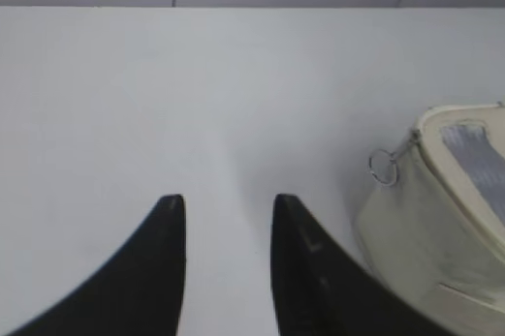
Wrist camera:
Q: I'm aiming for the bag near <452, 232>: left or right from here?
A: To grasp the bag near <452, 232>, the jaws have to slide right.
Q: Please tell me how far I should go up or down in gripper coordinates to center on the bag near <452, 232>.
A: The gripper's vertical error to the bag near <452, 232>, expressed in its own frame, is 11.7cm down.
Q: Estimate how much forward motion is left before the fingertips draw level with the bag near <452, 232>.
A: Projected onto the approach axis, the distance from the fingertips to the bag near <452, 232> comes to 16.3cm.
